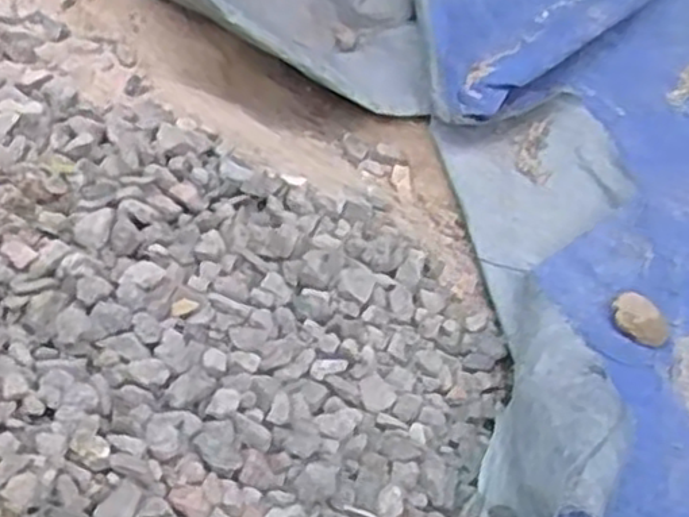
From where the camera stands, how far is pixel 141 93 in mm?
1046

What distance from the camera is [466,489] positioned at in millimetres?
848

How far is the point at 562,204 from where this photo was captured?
3.605 ft

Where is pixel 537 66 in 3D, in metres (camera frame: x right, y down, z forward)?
(0.253, -0.252, 1.208)

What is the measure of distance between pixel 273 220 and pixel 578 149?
41.9 centimetres

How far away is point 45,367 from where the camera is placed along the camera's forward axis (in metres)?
0.754

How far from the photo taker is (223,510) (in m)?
0.724

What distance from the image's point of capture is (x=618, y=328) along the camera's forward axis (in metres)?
0.996

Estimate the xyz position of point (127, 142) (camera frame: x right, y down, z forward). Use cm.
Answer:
(-23.0, -12.3, 96.1)

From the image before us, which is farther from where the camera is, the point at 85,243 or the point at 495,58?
the point at 495,58

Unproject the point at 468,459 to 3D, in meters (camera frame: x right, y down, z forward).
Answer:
(0.118, 0.193, 0.869)

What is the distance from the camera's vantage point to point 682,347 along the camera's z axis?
1015mm

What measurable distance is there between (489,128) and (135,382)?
604mm

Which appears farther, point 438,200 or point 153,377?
point 438,200

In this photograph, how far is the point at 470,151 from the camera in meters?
1.157

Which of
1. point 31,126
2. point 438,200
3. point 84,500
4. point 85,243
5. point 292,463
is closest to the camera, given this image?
point 84,500

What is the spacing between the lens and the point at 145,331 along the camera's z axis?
805 mm

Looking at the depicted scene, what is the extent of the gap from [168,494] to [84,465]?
7.1 centimetres

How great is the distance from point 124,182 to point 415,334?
0.336 m

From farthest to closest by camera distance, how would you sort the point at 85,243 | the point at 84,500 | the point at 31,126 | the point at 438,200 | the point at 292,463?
1. the point at 438,200
2. the point at 31,126
3. the point at 85,243
4. the point at 292,463
5. the point at 84,500

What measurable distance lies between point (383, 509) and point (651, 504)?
271 millimetres

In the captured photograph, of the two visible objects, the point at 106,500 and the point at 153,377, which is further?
the point at 153,377

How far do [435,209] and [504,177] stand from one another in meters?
0.105
